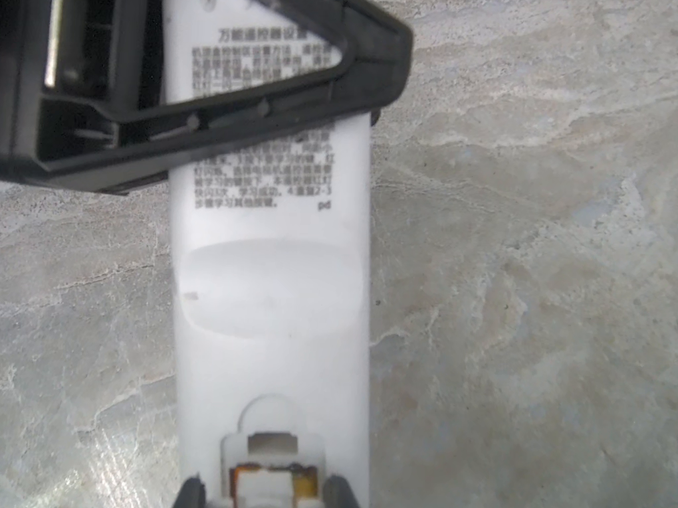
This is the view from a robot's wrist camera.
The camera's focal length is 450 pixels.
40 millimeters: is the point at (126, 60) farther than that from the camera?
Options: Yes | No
Yes
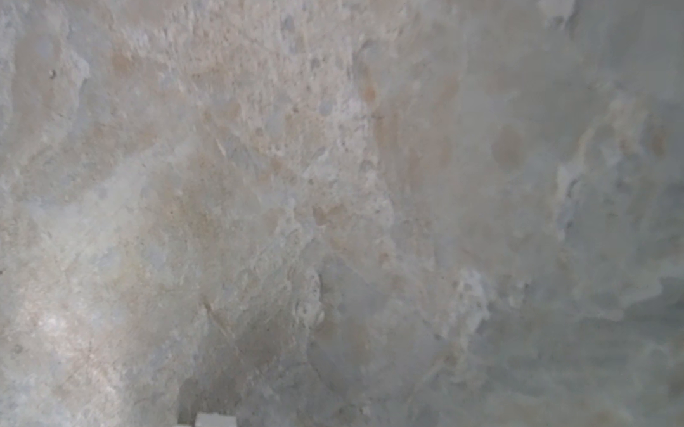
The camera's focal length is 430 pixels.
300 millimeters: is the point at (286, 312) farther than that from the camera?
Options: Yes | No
No
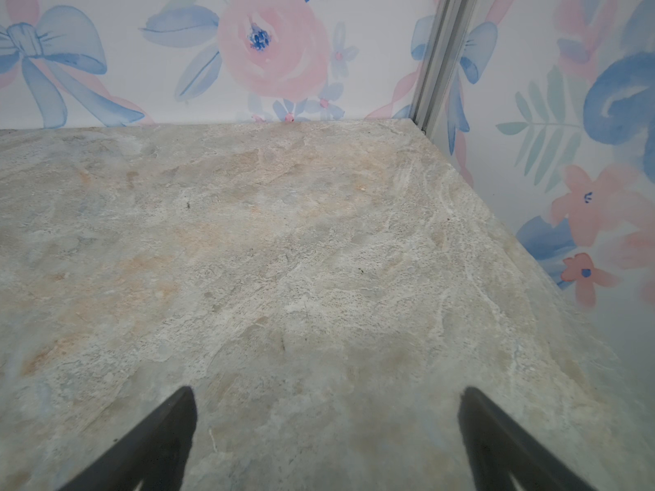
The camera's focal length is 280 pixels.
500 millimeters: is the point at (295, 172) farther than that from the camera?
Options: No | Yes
No
